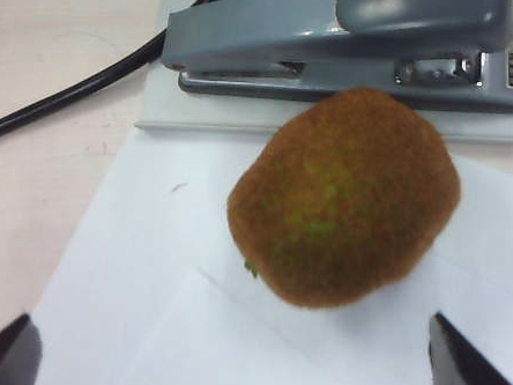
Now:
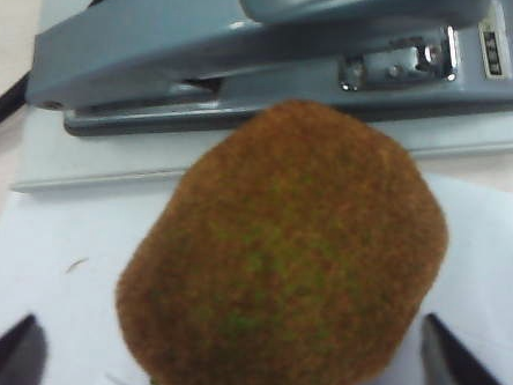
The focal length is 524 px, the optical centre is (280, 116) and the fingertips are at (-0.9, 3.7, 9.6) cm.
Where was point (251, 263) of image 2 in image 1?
[329, 191]
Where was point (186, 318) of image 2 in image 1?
[283, 220]
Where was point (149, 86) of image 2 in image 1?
[253, 63]
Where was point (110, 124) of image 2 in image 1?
[217, 86]
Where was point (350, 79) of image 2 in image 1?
[403, 75]
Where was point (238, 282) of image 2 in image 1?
[320, 202]
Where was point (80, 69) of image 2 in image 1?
[208, 45]
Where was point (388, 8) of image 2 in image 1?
[439, 34]
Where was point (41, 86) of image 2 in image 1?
[173, 52]
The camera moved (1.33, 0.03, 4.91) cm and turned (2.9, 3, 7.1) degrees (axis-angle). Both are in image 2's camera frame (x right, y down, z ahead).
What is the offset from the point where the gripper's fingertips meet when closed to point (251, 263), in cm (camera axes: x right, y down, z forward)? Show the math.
Same point in image 1: (329, 191)
Lens distortion: small
With the camera's turn undone = (329, 191) rotated by (-2.9, -3, -7.1) degrees = (312, 213)
Disparity in x = 312 - 251 = 61 px
Pixels from centre = 312 - 280 = 32 px
Depth = (focal length × move right - pixels from centre × move ahead) / disparity = (524 × 1.33 - 32 × 4.91) / 61 = (696.92 - 157.12) / 61 = 539.8 / 61 = 8.8 cm
Right of the camera = (x - centre x) × depth / focal length = (251 - 280) × 8.8 / 524 = -0.5 cm
Down from the camera = (y - centre y) × depth / focal length = (263 - 116) × 8.8 / 524 = 2.5 cm
From the fingertips = (right, down, depth) - fingertips = (-0.5, 2.5, 8.8) - (-0.9, 3.7, 9.6) = (0.4, -1.2, -0.8) cm
If I closed now, would that point be between the fingertips? maybe
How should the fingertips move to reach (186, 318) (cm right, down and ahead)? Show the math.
Same point in image 1: (283, 220)
Lens distortion: small
With the camera's turn undone = (283, 220) rotated by (-2.9, -3, -7.1) degrees = (270, 248)
Disparity in x = 270 - 186 = 84 px
Pixels from centre = 270 - 280 = -10 px
Depth = (focal length × move right - pixels from centre × move ahead) / disparity = (524 × 1.33 - (-10) × 4.91) / 84 = (696.92 - (-49.1)) / 84 = 746.02 / 84 = 8.9 cm
Right of the camera = (x - centre x) × depth / focal length = (186 - 280) × 8.9 / 524 = -1.6 cm
Down from the camera = (y - centre y) × depth / focal length = (318 - 116) × 8.9 / 524 = 3.4 cm
From the fingertips = (right, down, depth) - fingertips = (-1.6, 3.4, 8.9) - (-0.9, 3.7, 9.6) = (-0.7, -0.3, -0.7) cm
If I closed now, would that point be between the fingertips? yes
